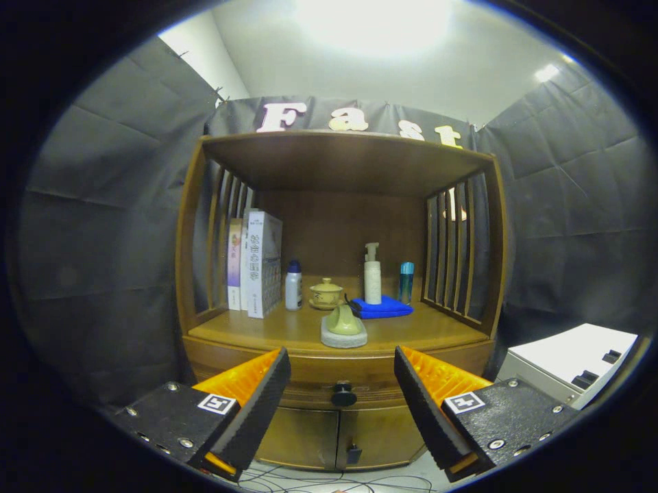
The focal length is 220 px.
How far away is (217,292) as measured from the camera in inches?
17.56

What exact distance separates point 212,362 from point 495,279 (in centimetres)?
51.7

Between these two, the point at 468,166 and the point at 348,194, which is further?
the point at 348,194

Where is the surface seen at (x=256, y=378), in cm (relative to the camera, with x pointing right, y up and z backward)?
(-4.2, -8.4, -10.0)

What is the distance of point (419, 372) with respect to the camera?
0.331ft

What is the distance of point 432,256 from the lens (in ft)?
2.039

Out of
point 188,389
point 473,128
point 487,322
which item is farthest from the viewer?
point 473,128

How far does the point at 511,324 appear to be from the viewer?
0.782 meters

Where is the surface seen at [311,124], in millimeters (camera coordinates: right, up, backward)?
(-124, 913, -1255)

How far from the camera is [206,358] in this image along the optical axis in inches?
11.53

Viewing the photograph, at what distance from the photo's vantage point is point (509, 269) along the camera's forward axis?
2.846 ft

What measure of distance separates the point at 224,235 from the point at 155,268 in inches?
22.26

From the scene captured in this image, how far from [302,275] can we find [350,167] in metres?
0.376

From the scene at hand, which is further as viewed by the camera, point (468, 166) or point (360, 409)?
point (468, 166)

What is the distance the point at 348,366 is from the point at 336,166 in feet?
1.470

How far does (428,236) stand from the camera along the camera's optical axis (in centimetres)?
63.4

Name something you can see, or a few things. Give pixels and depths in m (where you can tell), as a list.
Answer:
- table (431, 329): 0.387 m
- slim blue bottle (406, 281): 0.563 m
- blue cap (294, 267): 0.528 m
- folded blue cloth (384, 307): 0.495 m
- white box (572, 366)
- small dark latch (351, 453)

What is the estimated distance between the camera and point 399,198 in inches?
26.58
